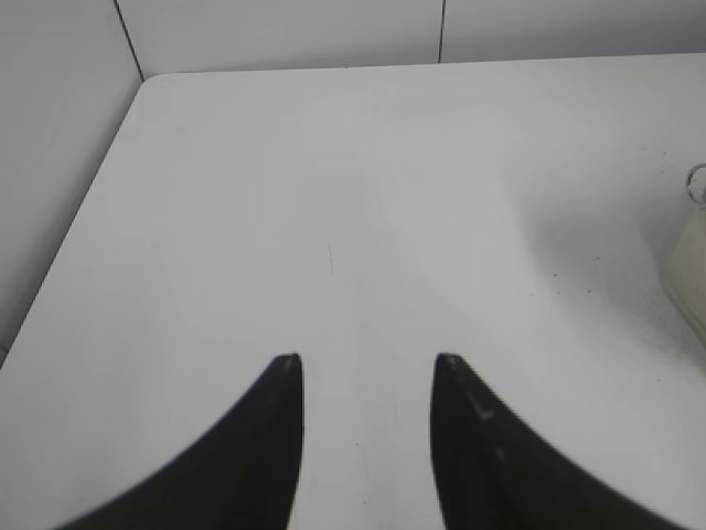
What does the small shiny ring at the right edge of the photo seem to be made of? The small ring seems to be made of metal.
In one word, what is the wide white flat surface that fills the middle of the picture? Table
Does the spot at pixel [690, 265] or point [548, 105] sit farther from the camera? Reply in plain English. Point [548, 105] is deeper.
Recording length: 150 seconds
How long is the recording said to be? The recording is said to be 150 seconds long.
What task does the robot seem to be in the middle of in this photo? The gripper seems to be open and empty, perhaps getting ready to pick something up.
what is distance between point [705, 157] and the spot at pixel [690, 265]
[mm] Reply in plain English. The distance is about 223 mm.
Does point [266, 144] lie beyond 300 mm of the camera? (yes/no) yes
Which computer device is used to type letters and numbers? A keyboard is used to type letters and numbers.
Between point [341, 284] and point [705, 157], which is further from where the shot was taken? Reply in plain English. Point [705, 157], I'd say.
